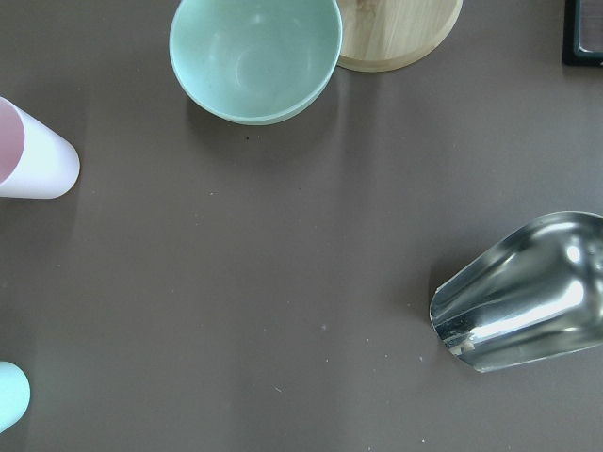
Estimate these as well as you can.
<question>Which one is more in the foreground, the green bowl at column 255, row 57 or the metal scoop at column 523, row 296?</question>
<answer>the metal scoop</answer>
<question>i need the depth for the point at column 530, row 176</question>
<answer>0.352 m</answer>
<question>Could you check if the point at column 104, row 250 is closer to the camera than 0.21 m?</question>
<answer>no</answer>
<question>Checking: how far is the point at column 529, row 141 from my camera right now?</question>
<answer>0.355 m</answer>
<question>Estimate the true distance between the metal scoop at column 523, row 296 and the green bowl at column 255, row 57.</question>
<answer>0.284 m</answer>
